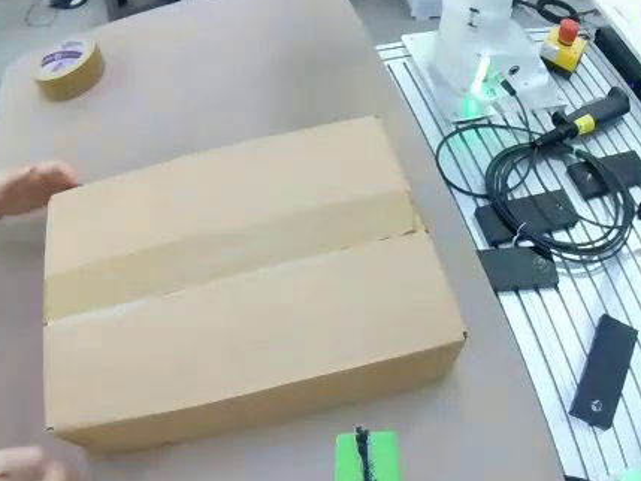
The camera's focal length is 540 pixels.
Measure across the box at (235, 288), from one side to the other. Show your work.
Physical span ≈ 26.1 cm
Opposite edges: (205, 153), (266, 421)
Span in pixels = √((266 − 205)² + (421 − 153)²) = 275 px
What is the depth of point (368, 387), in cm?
46.6
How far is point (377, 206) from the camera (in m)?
0.47
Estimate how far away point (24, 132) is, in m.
0.69
